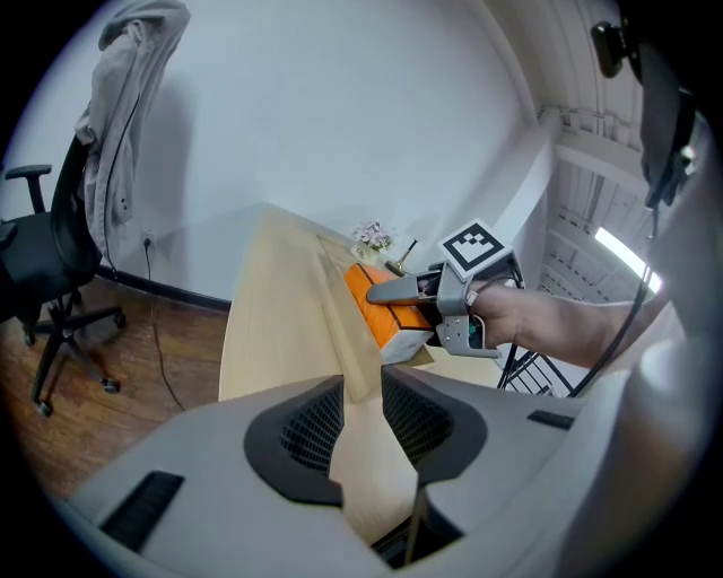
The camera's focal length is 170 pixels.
pixel (346,160) camera depth:
715 mm
viewer distance to pixel (212,321):
906 mm
true distance pixel (346,160) to pixel (254,381):
916 mm
sensor-to-pixel (390,195) distance:
914 mm
pixel (415,213) behind pixel (310,285) (depth):
695 mm
